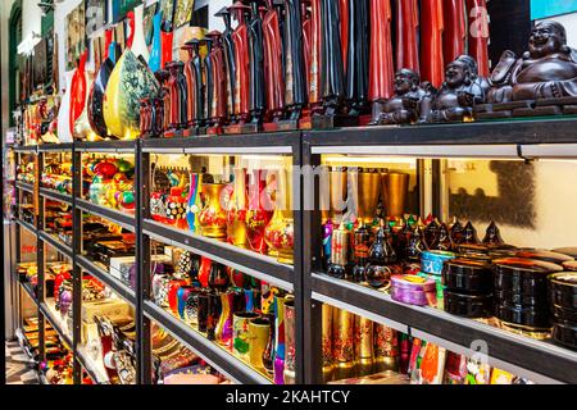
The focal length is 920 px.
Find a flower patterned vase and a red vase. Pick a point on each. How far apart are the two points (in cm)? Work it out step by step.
Flower patterned vase: at (127, 95), depth ~ 334.5 cm
Red vase: at (78, 91), depth ~ 400.4 cm
Difference in the image plane ~ 34.2 cm
Depth difference = 400.4 - 334.5 = 65.9 cm
Distance = sqrt(difference in the image plane**2 + depth difference**2) = sqrt(34.2**2 + 65.9**2) = 74.2 cm
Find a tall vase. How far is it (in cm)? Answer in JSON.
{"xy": [100, 94], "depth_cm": 363.5}
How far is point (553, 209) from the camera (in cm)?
223.3
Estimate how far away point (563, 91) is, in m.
1.874
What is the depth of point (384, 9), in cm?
219.4
